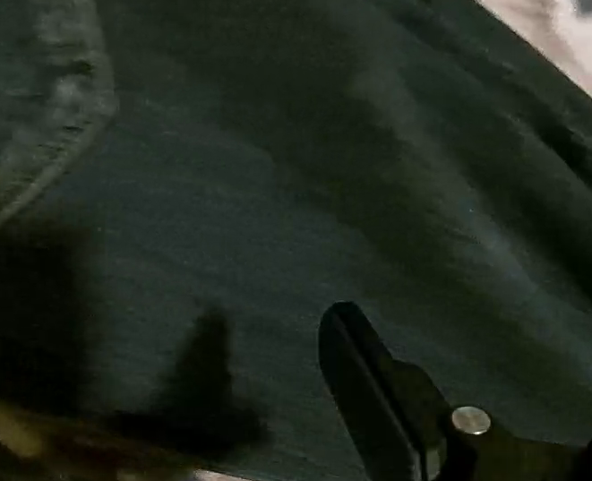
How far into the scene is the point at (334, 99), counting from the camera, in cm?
17.5 cm
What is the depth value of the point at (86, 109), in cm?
17.4 cm
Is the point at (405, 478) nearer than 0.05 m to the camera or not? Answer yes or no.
No
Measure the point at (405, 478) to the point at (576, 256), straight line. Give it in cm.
15.5 cm
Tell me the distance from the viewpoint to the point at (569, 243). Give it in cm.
19.9 cm
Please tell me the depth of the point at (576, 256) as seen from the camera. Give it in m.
0.201 m
